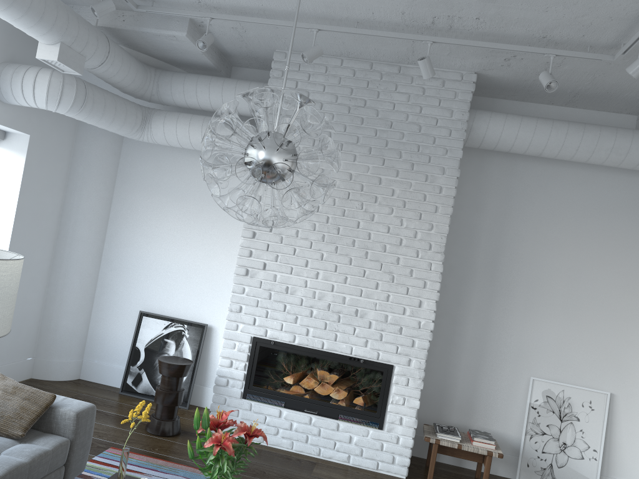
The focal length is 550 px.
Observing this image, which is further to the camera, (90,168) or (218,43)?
(90,168)

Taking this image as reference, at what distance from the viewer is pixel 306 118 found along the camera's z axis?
201 centimetres

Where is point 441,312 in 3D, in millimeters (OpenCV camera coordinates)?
(1074, 640, 4873)

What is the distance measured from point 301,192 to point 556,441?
149 inches

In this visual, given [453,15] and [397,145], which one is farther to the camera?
[397,145]

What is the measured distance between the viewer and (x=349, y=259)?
14.5 ft

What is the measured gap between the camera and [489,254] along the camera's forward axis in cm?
483

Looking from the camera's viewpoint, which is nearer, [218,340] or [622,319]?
[622,319]

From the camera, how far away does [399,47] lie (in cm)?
413

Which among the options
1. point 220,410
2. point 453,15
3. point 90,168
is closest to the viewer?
point 453,15

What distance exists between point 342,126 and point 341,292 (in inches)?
52.6

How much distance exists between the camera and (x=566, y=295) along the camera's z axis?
4716mm

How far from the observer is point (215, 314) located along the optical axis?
5.20 metres

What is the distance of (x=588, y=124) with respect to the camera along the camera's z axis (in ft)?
14.3

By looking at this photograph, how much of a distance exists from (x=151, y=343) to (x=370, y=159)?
8.75 ft

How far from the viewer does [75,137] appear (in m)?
5.19

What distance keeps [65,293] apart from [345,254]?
2728 mm

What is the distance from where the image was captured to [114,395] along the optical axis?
16.6ft

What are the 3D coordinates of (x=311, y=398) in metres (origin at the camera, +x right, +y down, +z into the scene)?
(-0.06, 1.28, 4.44)

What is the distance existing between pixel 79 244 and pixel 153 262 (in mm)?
694

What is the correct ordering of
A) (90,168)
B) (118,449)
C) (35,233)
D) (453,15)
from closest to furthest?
(453,15)
(118,449)
(35,233)
(90,168)

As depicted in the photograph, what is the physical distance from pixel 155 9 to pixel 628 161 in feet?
12.4

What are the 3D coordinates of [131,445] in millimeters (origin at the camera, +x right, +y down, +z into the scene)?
(-1366, 1493, 4019)
